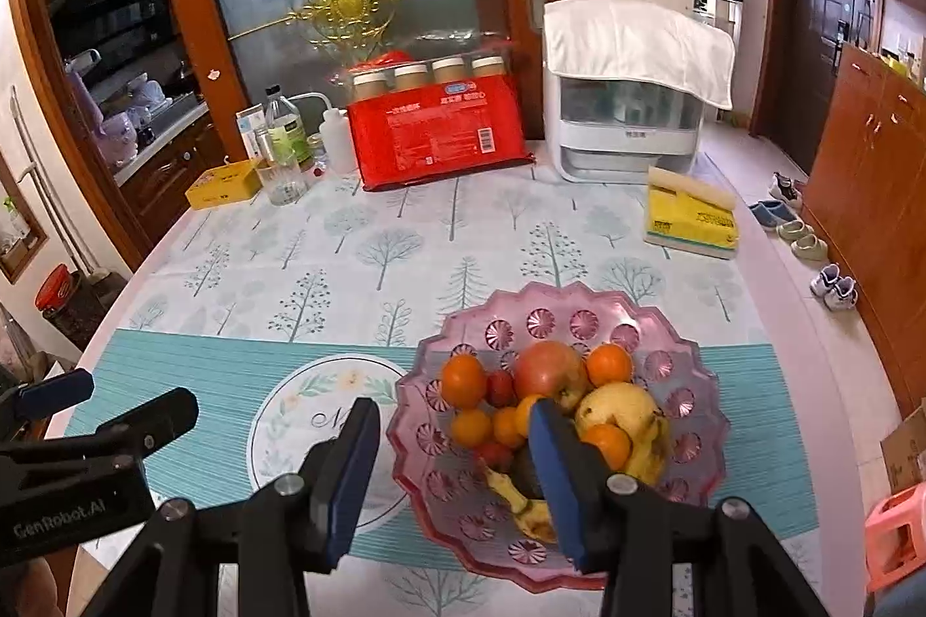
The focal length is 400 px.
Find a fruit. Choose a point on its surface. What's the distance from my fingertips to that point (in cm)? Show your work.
Where the fingertips would meet: at (456, 413), depth ≈ 12.9 cm
Fruit: at (464, 382), depth ≈ 32.3 cm
Forward = object depth - fingertip depth = 32.3 - 12.9 = 19.4 cm
Right of the fingertips ≈ 0.8 cm
Down from the fingertips ≈ 2.9 cm
Total distance = √(forward² + right² + down²) = √(19.4² + 0.8² + 2.9²) = 19.6 cm
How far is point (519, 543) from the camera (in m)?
0.255
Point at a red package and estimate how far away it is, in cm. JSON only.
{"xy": [450, 128], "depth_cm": 61.5}
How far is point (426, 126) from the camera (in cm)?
60.7
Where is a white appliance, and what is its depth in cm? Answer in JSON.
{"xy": [632, 72], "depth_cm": 44.0}
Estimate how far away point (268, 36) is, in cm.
65.2
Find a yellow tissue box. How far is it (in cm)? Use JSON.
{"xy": [235, 181], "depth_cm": 71.3}
